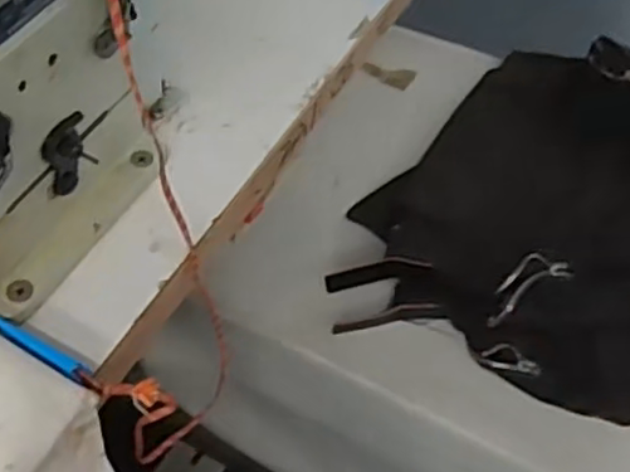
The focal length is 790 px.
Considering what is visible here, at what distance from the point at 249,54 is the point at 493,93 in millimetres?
324

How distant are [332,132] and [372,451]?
0.315m

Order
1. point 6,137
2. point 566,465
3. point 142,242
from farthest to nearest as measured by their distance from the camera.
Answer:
point 566,465
point 142,242
point 6,137

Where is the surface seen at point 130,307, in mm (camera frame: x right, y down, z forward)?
(-109, 42, 459)

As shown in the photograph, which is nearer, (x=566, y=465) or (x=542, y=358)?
(x=542, y=358)

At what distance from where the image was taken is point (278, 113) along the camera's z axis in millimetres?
562

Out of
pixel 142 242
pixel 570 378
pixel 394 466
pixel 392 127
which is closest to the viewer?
pixel 142 242

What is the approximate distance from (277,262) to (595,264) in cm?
25.5

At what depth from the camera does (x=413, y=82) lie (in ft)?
2.911

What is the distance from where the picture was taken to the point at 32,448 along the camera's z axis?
377 millimetres

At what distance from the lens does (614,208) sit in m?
0.684

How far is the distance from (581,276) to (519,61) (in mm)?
304

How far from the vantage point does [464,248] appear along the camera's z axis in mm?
682

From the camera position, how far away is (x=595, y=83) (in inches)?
31.50

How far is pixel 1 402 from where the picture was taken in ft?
1.259

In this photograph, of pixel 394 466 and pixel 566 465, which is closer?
pixel 394 466

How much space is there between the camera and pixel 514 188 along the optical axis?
0.704 meters

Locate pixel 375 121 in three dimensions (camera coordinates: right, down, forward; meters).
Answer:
(0.063, -0.124, 0.860)

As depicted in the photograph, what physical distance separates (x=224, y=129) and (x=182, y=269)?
0.118 metres

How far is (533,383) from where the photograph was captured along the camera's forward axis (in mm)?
657

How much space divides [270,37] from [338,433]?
1.235 ft

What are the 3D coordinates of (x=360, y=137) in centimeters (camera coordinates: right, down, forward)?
(4.6, -10.5, 84.8)
